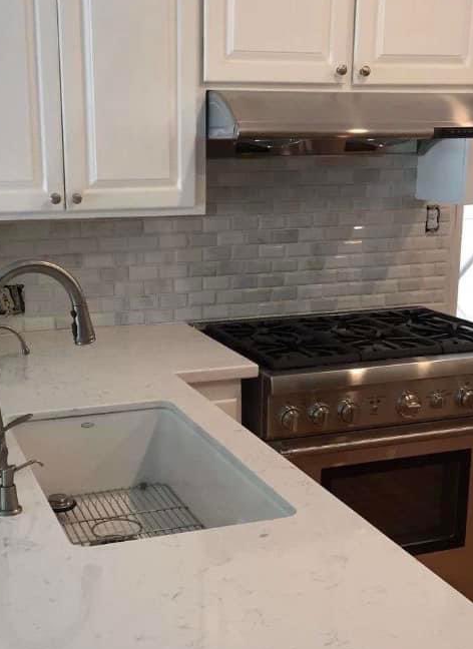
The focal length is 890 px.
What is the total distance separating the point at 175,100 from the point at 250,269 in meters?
0.69

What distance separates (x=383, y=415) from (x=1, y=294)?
3.83ft

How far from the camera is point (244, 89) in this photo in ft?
8.08

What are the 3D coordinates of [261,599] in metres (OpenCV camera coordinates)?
(0.03, 0.35, 1.10)

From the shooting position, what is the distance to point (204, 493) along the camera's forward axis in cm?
174

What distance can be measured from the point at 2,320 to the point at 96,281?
1.01 feet

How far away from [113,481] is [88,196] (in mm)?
797

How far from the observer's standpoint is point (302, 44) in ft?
8.15

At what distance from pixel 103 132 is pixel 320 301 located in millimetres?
1019

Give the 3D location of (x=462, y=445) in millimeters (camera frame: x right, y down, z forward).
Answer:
(670, 359, 2633)

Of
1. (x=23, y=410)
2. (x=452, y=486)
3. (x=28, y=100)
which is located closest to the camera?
(x=23, y=410)

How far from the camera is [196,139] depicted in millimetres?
2461

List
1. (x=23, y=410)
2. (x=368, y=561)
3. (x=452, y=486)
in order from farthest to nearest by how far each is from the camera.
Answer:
(x=452, y=486) → (x=23, y=410) → (x=368, y=561)

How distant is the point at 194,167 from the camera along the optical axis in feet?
8.12

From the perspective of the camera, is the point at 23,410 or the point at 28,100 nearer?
the point at 23,410

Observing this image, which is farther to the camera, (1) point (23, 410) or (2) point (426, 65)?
(2) point (426, 65)

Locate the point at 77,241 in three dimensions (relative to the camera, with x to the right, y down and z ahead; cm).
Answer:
(-48, -25, 269)

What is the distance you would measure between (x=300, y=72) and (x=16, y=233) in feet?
3.06

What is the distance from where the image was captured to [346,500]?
2.52 meters

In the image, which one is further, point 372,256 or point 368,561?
point 372,256

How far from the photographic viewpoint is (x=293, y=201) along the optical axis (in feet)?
9.64

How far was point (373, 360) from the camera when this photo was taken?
2485mm

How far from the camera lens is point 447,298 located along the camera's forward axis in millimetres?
3244
